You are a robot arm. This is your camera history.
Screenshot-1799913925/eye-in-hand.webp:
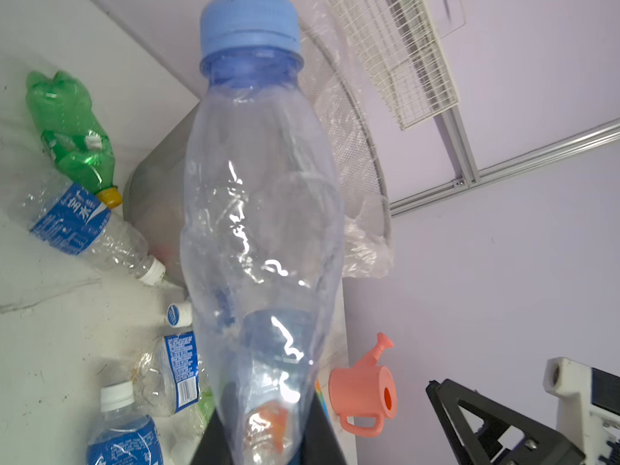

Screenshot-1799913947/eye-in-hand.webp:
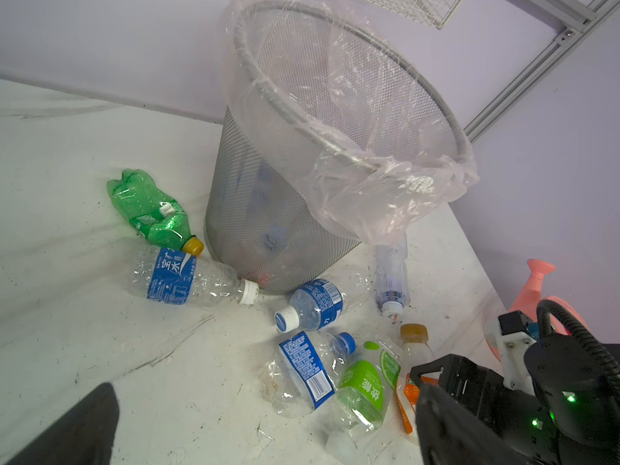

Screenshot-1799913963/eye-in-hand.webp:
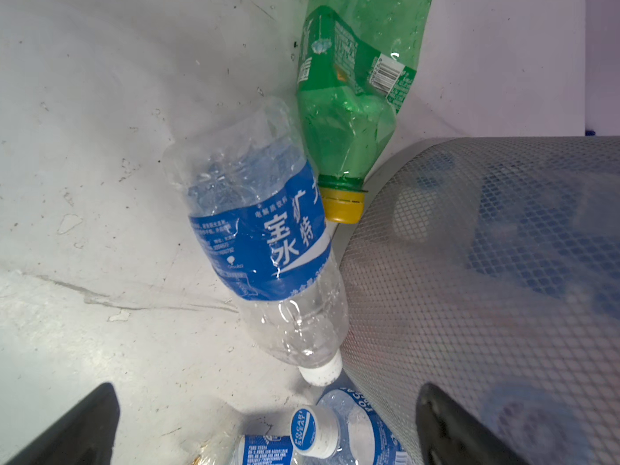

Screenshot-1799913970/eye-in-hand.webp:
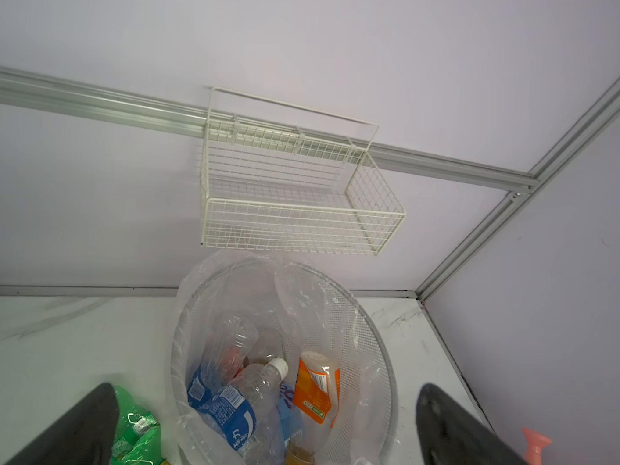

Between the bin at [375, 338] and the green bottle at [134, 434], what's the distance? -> About 15.4 inches
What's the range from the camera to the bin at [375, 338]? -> About 15.9 inches
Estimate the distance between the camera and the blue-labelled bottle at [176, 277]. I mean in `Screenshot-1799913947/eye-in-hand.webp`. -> About 13.3 inches
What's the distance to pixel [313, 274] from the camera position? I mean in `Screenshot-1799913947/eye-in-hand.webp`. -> About 16.4 inches
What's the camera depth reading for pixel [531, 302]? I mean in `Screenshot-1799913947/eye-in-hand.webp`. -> About 24.3 inches
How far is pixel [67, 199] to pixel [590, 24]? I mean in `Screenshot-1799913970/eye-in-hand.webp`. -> About 33.3 inches
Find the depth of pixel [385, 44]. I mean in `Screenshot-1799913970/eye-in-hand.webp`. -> About 16.7 inches
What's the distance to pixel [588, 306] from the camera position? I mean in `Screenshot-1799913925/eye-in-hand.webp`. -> About 26.5 inches
